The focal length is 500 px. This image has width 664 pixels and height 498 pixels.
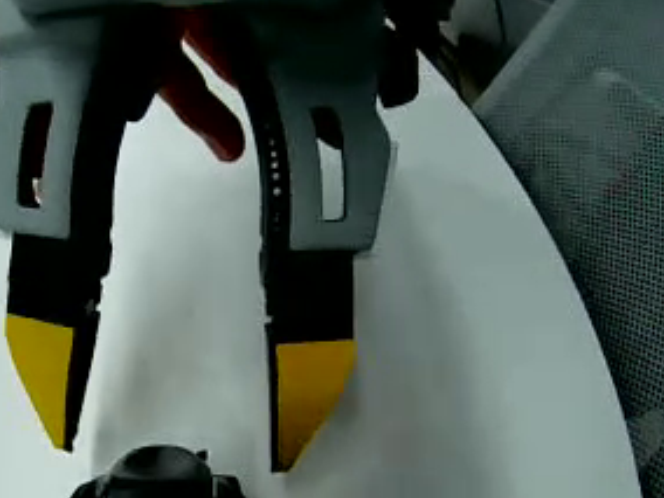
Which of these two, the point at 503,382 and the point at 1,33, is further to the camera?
the point at 503,382

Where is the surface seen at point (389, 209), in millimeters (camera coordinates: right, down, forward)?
(31, -22, 261)

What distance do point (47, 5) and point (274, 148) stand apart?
65 millimetres

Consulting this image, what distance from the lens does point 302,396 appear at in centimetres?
13.4

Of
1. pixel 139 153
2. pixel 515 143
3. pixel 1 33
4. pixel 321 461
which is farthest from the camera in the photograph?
pixel 515 143

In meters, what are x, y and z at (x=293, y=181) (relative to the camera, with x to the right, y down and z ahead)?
(-0.009, -0.017, 0.121)

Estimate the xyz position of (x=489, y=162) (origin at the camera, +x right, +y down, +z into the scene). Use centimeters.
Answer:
(10.5, -6.0, 31.2)

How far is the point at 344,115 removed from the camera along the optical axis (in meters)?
0.12

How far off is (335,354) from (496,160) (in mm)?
232

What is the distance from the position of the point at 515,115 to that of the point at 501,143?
0.03 metres

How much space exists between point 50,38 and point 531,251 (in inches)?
9.61

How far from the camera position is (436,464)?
17.3 centimetres

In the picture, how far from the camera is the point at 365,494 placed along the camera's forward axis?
6.34 inches

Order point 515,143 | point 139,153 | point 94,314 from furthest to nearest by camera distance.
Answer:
point 515,143 → point 139,153 → point 94,314

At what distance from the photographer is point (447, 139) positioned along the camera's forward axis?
32.0 cm

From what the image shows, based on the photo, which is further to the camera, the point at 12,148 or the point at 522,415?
the point at 522,415

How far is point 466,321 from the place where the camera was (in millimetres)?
221

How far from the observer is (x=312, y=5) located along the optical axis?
0.10 meters

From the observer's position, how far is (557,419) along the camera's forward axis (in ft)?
0.65

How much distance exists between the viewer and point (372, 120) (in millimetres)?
118

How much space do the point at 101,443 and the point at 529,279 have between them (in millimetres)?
218

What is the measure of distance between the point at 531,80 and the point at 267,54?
289 mm

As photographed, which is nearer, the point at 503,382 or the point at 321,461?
the point at 321,461
